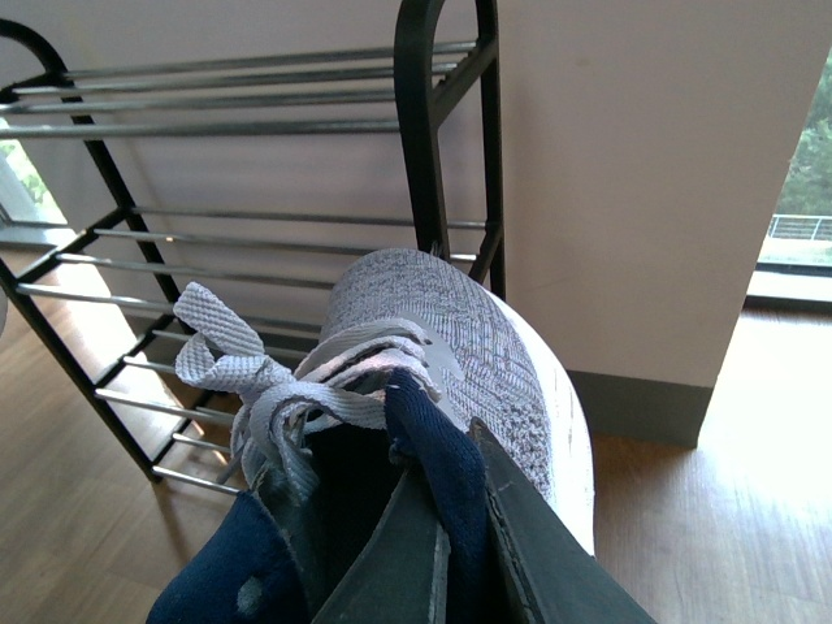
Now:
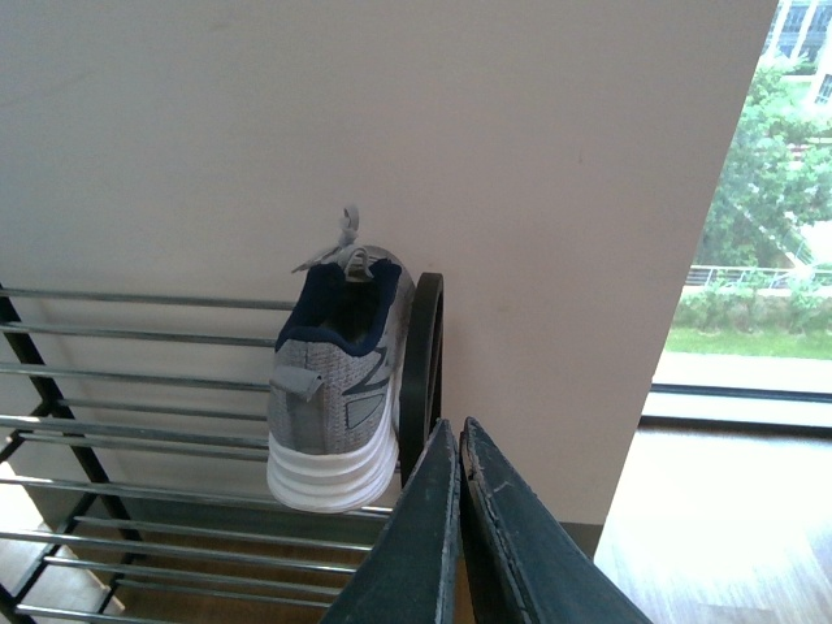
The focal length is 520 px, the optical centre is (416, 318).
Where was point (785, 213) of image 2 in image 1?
out of view
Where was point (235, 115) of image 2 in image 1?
hidden
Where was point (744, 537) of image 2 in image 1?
out of view
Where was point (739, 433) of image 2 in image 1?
out of view
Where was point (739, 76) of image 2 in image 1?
out of view
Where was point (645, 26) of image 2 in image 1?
out of view
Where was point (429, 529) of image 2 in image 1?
on the gripper
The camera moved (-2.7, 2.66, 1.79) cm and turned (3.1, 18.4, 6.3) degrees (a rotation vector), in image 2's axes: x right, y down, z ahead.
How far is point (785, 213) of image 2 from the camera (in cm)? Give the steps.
In image 1: out of view, so can't triangulate
Estimated depth ≈ 99.0 cm
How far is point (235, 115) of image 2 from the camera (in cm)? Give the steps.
In image 1: hidden, so can't triangulate
Estimated depth ≈ 43.0 cm
